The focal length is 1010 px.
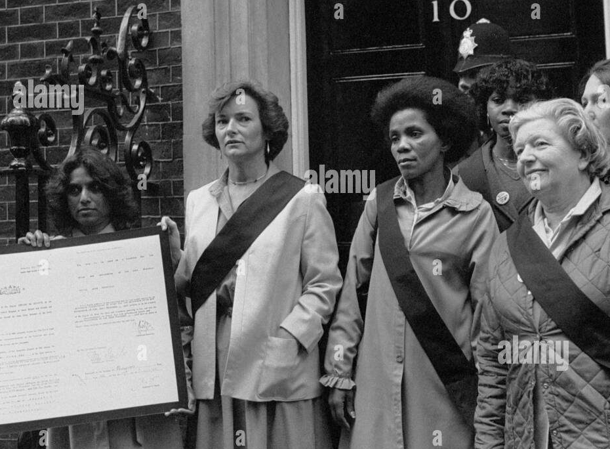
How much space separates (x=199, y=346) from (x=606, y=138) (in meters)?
1.92

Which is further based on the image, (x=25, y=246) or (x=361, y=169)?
(x=361, y=169)

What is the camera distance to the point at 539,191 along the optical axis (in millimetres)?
3752

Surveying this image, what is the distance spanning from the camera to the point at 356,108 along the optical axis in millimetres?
6282

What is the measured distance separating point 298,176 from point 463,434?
2.51 metres

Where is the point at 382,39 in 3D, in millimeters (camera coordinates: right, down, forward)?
(482, -1155, 6291)

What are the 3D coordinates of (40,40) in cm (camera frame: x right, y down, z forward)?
(-171, -119, 657)

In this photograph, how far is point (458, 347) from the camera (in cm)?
410

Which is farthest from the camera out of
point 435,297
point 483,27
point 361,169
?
point 361,169

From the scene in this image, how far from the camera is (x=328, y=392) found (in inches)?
172

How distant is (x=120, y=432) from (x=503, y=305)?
5.80 feet

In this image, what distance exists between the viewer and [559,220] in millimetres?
3780

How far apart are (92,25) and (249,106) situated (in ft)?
7.50

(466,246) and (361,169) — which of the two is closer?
(466,246)

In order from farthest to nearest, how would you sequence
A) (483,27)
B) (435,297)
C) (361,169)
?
(361,169) → (483,27) → (435,297)

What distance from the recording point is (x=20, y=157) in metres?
4.83

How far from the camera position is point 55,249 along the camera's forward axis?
170 inches

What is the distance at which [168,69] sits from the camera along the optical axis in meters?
6.19

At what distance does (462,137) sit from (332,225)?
0.70 meters

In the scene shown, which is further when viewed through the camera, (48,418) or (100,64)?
(100,64)

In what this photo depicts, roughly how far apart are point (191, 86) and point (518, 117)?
2696mm

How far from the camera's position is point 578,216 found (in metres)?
3.70

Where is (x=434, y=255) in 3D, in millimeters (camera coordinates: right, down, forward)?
(541, 127, 4204)
